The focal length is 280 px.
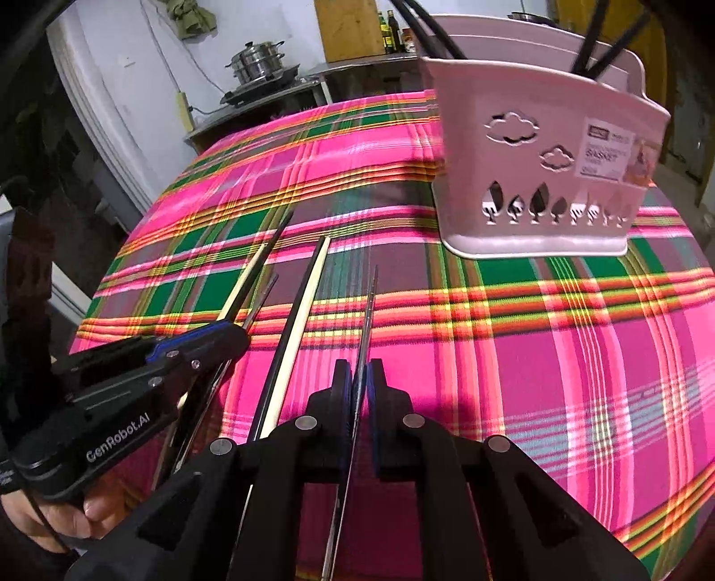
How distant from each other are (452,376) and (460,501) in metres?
0.073

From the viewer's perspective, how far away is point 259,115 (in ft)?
3.495

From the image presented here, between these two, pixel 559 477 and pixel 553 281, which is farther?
pixel 553 281

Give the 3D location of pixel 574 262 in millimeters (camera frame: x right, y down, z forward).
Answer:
(135, -23, 129)

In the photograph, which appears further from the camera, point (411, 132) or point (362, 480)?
point (411, 132)

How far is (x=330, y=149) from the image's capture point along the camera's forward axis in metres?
0.283

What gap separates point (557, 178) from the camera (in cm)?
10.0

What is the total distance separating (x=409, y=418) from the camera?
7.9 cm

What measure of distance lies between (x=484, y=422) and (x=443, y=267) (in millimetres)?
87

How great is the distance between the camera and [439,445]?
67 millimetres

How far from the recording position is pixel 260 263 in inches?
7.65

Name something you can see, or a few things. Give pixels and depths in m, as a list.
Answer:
- pink utensil basket [536, 178]: 0.105 m

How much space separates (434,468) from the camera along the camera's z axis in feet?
0.192

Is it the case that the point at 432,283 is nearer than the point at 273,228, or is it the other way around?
the point at 432,283

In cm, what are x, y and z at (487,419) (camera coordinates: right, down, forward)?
(5.7, 5.1, 10.1)

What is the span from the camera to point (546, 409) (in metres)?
0.094

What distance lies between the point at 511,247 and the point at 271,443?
0.506 feet

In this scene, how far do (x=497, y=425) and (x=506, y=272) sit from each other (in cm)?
8.4
